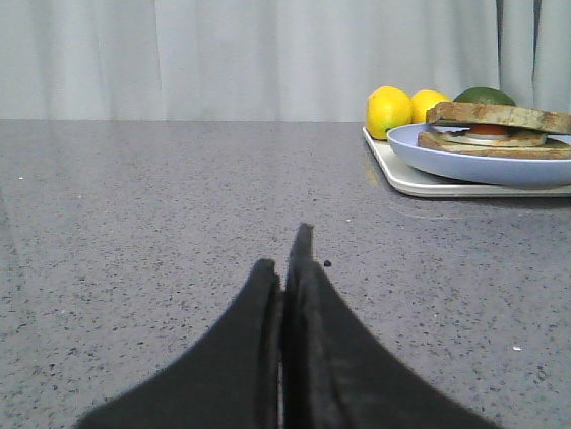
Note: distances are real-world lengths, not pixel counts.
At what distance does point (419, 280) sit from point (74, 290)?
0.723 ft

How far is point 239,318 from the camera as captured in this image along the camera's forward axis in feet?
0.300

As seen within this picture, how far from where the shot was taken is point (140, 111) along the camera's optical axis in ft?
2.547

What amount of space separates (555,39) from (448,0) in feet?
0.569

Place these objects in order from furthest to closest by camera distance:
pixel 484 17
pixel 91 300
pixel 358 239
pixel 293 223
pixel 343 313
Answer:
pixel 484 17 → pixel 293 223 → pixel 358 239 → pixel 91 300 → pixel 343 313

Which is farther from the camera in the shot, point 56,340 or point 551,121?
point 551,121

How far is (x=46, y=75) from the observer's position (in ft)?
2.480

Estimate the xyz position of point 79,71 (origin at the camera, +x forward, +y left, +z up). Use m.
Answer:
(0.752, 0.312, 0.216)

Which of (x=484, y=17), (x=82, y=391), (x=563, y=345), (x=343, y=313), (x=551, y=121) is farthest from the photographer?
(x=484, y=17)

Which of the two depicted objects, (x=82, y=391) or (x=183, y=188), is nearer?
(x=82, y=391)

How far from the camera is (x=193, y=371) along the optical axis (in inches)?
2.83

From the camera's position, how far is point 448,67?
74.1cm

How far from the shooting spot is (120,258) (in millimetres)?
361

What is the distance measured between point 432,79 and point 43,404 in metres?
0.680

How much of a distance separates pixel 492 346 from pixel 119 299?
0.707 ft

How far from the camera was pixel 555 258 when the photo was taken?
13.94 inches

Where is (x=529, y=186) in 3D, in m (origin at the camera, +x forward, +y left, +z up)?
(0.448, -0.220, 0.025)

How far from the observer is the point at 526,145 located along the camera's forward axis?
0.490m

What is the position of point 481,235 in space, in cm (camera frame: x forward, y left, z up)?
(39.1, -15.3, -1.6)

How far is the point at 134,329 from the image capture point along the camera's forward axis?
0.283 meters

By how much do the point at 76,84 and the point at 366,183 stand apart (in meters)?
0.504

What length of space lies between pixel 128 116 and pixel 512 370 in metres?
0.680

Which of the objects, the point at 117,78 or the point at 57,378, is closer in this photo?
the point at 57,378
